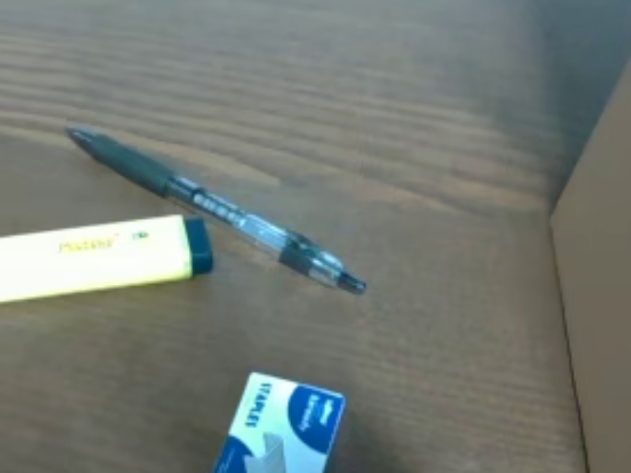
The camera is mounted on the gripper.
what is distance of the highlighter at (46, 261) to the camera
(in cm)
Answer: approximately 25.2 cm
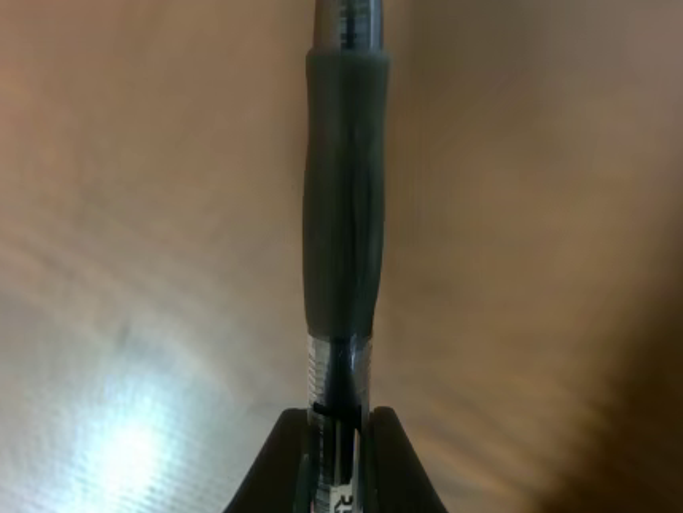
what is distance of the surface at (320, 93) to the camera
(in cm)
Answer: approximately 21.2 cm
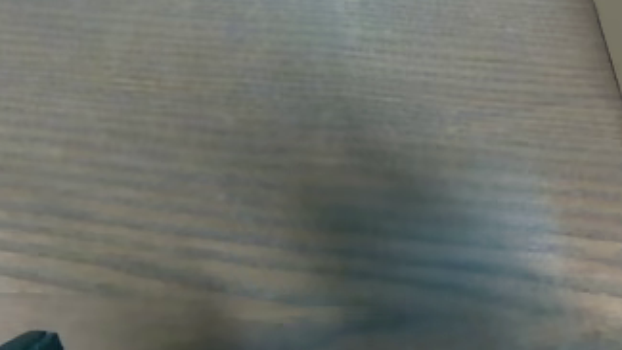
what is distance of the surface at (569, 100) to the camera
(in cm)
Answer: approximately 22.5 cm
